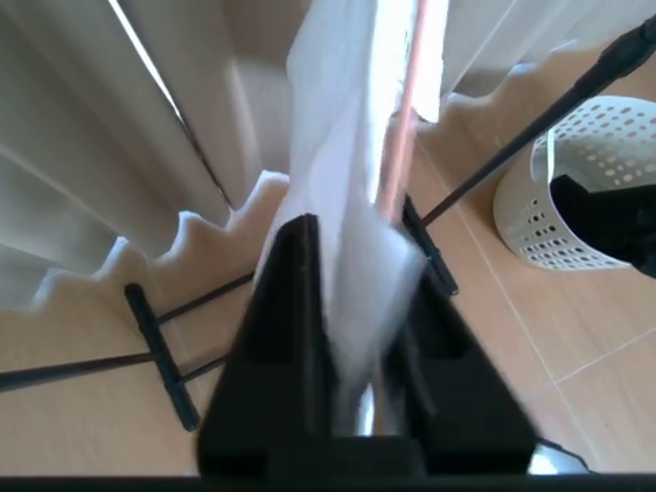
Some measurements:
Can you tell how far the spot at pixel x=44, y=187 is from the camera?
708 mm
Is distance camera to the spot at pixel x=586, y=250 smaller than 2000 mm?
yes
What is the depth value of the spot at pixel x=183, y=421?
1079 mm
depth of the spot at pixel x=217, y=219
1137 mm
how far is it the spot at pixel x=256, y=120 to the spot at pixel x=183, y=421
742 mm
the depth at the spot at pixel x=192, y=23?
549 mm
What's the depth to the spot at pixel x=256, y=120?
915 mm
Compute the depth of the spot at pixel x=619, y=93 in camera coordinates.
1342 mm
